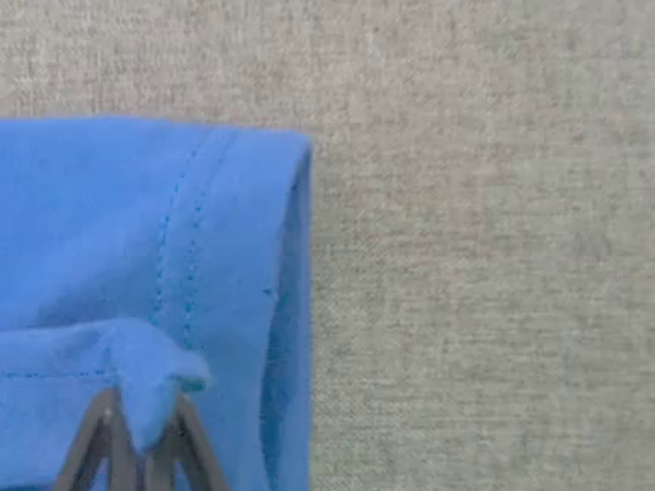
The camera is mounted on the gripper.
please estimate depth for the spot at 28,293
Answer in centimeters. Roughly 12 centimeters
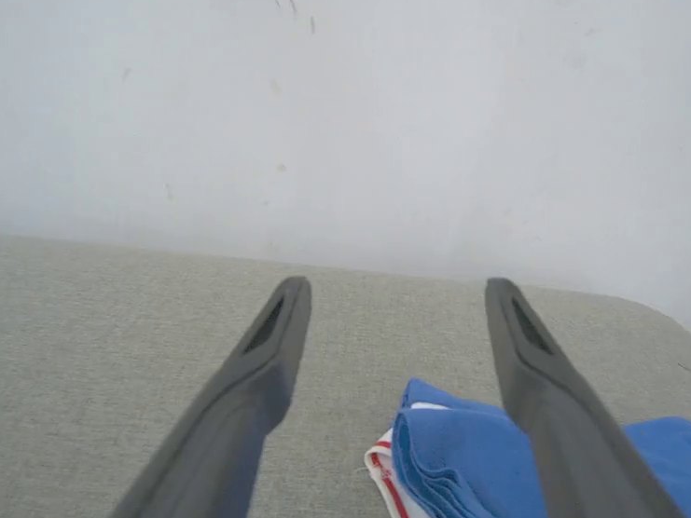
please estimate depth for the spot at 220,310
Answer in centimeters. Roughly 37 centimeters
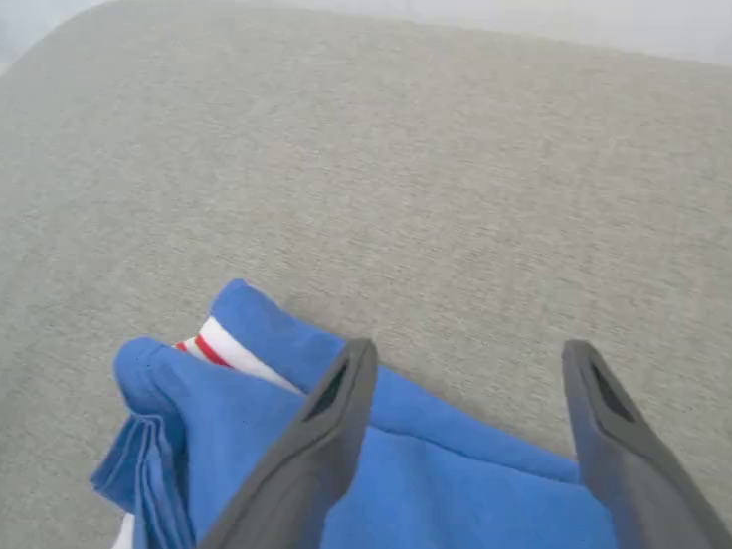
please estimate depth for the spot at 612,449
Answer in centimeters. Roughly 7 centimeters
